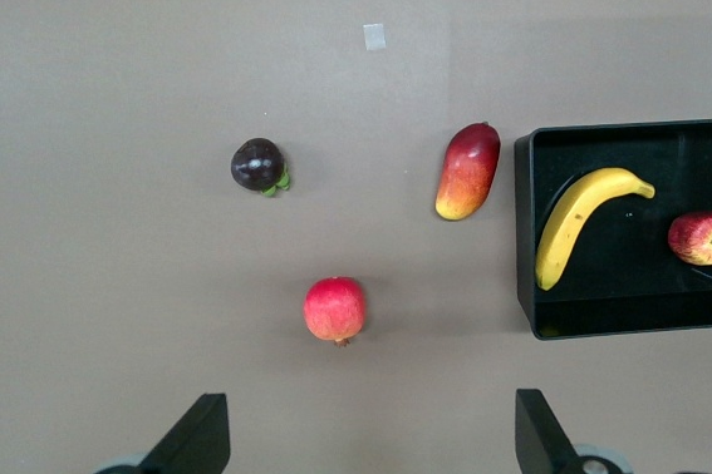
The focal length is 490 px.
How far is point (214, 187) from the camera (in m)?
0.611
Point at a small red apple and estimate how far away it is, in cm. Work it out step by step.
Position in the image: (705, 237)
Opposite edges: (703, 211), (703, 265)
Apparent span = 265 - 211 = 54 px
Physical span ~ 6.7 cm
Distance = focal length * physical span / apparent span = 490 * 6.7 / 54 = 60.8 cm
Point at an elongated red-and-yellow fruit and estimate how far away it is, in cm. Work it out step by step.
Position in the image: (472, 151)
Opposite edges: (458, 219), (478, 123)
Apparent span = sqrt((478 - 458)**2 + (219 - 123)**2) = 98 px
Physical span ~ 11.7 cm
Distance = focal length * physical span / apparent span = 490 * 11.7 / 98 = 58.5 cm
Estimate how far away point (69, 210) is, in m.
0.608
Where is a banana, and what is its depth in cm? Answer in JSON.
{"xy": [604, 184], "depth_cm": 59.3}
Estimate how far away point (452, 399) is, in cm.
67.1
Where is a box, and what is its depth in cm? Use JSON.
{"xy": [623, 282], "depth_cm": 65.5}
